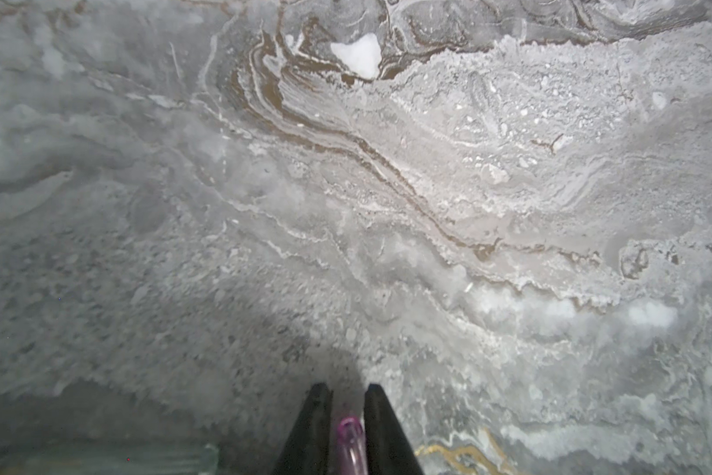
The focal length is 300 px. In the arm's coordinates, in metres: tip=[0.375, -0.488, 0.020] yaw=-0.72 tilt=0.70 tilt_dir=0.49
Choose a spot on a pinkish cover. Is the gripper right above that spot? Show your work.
Pinkish cover: at (351, 448)
Where the gripper would land: (348, 404)
Gap right in the image ~ 0.001 m
Gap up in the image ~ -0.012 m
Image right, in the arm's axes = (cos(yaw), sin(yaw)) = (cos(-0.72), sin(-0.72)) = (0.752, -0.659)
Image up, in the arm's axes = (-sin(yaw), cos(yaw)) = (0.659, 0.752)
Move = gap right * image right + gap up * image up = 0.001 * (0.752, -0.659) + (-0.012) * (0.659, 0.752) = (-0.007, -0.010) m
Target = tip + move = (0.375, -0.488) + (-0.007, -0.010) = (0.368, -0.498) m
Distance to move = sqrt((-0.007)**2 + (-0.010)**2) = 0.012 m
Lined up (within 0.02 m)? 0.012 < 0.02, so yes
